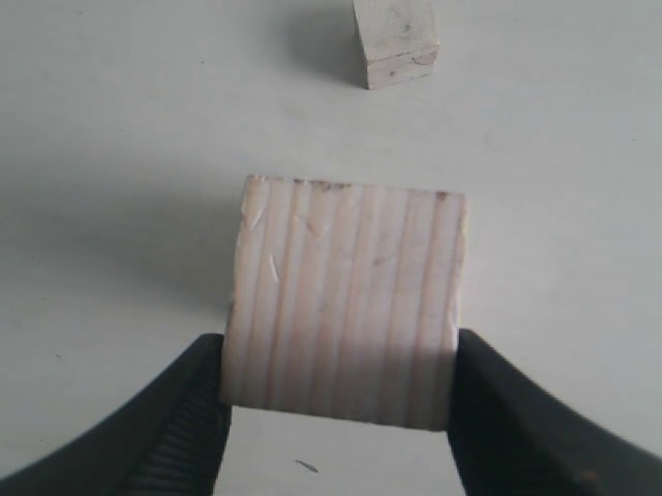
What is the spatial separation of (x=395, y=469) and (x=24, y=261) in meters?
0.320

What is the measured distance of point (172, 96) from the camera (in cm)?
31.8

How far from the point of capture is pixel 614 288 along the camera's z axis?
0.944 ft

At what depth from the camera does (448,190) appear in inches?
11.79

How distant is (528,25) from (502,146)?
74 mm

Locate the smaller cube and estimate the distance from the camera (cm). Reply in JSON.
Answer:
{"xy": [347, 311], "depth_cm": 10.2}

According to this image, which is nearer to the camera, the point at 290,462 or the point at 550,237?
the point at 290,462

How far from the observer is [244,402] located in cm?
10.2

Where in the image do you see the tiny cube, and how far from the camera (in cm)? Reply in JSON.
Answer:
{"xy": [395, 42], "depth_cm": 26.6}

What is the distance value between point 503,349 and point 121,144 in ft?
0.850

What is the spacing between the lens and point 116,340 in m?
0.309

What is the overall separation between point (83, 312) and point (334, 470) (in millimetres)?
255

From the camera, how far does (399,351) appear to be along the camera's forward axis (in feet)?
0.332

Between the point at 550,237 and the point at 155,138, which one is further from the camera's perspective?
the point at 155,138

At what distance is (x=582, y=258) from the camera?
29.0 cm

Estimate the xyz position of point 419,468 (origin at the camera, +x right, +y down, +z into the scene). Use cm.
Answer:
(1.2, 3.1, 6.6)

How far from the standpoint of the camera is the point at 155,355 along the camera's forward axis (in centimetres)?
30.6

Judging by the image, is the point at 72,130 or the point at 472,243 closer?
the point at 472,243

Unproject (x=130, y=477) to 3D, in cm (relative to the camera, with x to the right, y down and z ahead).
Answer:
(-2.6, 3.2, 6.6)
